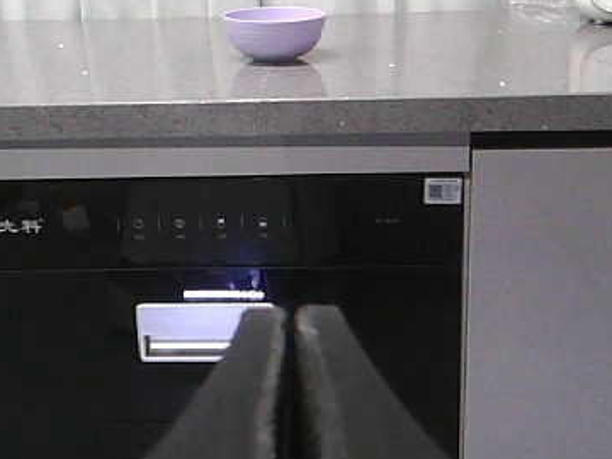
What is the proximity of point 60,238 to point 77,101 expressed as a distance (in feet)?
0.539

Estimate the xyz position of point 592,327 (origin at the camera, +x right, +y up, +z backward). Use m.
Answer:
(0.319, -0.108, -0.965)

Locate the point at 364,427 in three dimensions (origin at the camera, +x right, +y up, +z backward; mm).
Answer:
(6, -20, -86)

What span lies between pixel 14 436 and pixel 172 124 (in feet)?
1.514

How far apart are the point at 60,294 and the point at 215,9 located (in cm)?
67.5

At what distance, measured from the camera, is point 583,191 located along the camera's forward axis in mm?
902

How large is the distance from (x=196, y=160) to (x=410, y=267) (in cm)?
26.7

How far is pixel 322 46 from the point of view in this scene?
1150 mm

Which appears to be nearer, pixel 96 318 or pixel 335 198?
pixel 335 198

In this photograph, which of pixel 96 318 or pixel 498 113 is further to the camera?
pixel 96 318

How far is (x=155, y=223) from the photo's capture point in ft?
3.111

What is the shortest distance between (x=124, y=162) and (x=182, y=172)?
64 mm

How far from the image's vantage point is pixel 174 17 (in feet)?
4.825

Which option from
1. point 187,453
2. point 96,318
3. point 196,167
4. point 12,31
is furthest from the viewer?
point 12,31

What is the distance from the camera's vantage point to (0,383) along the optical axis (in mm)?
1037

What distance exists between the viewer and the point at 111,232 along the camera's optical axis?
95.4cm

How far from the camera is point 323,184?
3.018 feet

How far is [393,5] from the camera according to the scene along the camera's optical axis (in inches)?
57.28

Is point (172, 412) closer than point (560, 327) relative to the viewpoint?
No

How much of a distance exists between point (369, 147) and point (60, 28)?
0.738 meters

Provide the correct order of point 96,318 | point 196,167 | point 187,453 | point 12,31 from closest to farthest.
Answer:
point 187,453, point 196,167, point 96,318, point 12,31

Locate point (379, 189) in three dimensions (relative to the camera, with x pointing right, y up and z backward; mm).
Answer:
(80, 43, -920)

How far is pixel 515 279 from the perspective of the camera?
3.112ft
